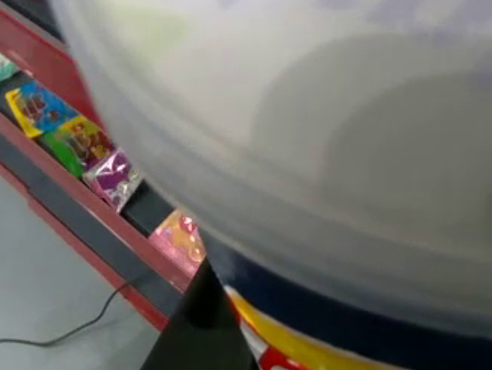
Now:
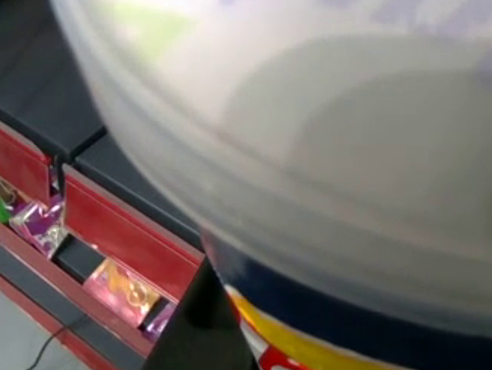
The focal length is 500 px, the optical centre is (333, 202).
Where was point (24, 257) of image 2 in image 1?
[97, 212]
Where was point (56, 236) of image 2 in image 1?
[125, 191]
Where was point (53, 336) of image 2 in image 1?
[117, 290]
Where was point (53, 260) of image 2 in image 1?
[122, 214]
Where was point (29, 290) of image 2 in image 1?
[97, 247]
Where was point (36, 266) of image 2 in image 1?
[107, 221]
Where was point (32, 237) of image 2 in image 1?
[103, 192]
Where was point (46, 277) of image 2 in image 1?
[116, 231]
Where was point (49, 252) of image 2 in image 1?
[118, 207]
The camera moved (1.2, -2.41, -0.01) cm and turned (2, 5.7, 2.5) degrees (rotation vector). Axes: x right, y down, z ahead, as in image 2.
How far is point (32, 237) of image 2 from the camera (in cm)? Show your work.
In image 1: (103, 192)
Lens distortion: small
With the camera's turn undone = (103, 192) rotated by (-2, -5.7, -2.5) degrees = (40, 221)
Shift in y = 221 - 237 = -16 px
Pixels from centre = 221 - 202 = 19 px
Depth = (focal length · move down - pixels from centre · move ahead) / shift = (500 · (-2.41) - 19 · (-0.01)) / (-16) = (-1205 - (-0.19)) / (-16) = -1204.81 / (-16) = 75.3 cm
